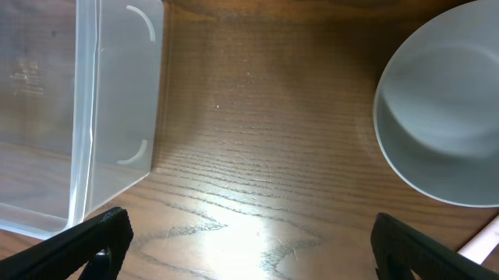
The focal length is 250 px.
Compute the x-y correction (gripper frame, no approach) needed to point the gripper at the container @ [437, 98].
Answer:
Right by 14.1 cm, up by 2.1 cm
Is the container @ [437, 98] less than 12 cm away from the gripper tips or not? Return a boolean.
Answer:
False
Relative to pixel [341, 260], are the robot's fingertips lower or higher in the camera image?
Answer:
Higher
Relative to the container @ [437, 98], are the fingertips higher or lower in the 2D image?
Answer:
Lower
